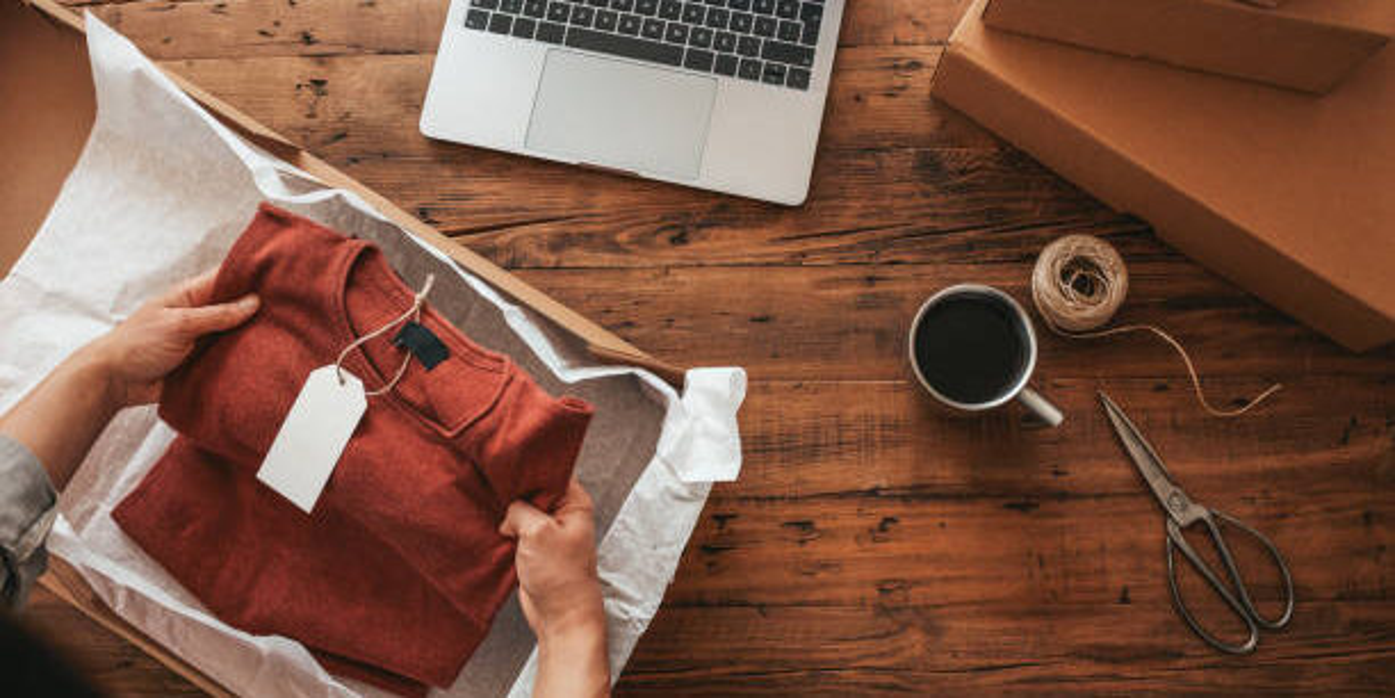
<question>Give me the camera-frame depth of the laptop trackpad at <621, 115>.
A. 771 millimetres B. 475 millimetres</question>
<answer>A</answer>
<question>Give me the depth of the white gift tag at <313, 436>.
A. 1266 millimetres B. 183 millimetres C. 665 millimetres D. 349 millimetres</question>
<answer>C</answer>
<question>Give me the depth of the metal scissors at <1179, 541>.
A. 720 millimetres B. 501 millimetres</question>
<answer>A</answer>
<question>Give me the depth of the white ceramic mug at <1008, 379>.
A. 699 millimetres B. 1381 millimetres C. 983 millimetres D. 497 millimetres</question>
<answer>A</answer>
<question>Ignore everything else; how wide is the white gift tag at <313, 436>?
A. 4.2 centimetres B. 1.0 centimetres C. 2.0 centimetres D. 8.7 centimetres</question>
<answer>A</answer>
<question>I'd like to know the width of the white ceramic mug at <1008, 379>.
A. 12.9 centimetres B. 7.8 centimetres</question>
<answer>B</answer>
